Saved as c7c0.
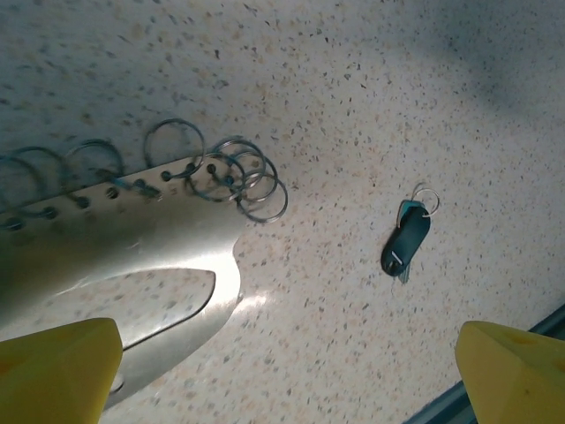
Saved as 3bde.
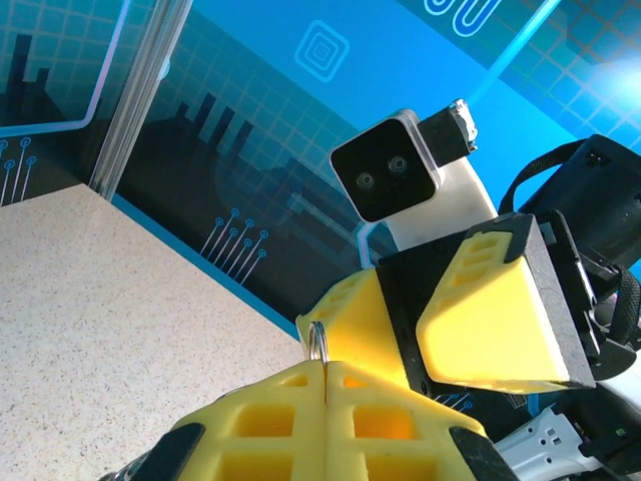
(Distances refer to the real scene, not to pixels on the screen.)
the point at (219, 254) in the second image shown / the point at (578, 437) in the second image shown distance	676 mm.
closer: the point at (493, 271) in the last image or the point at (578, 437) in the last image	The point at (493, 271) in the last image.
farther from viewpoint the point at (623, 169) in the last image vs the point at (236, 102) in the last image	The point at (236, 102) in the last image.
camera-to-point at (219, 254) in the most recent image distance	838 mm.
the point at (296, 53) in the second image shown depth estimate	650 mm.
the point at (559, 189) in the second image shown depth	216 mm.
